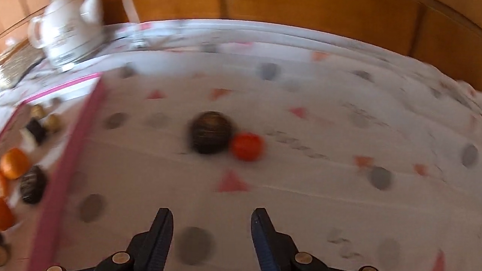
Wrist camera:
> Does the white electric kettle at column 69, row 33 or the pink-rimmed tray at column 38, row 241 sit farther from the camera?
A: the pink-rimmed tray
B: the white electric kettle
B
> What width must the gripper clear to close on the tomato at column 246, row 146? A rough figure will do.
3 centimeters.
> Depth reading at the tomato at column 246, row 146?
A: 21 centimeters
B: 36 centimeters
A
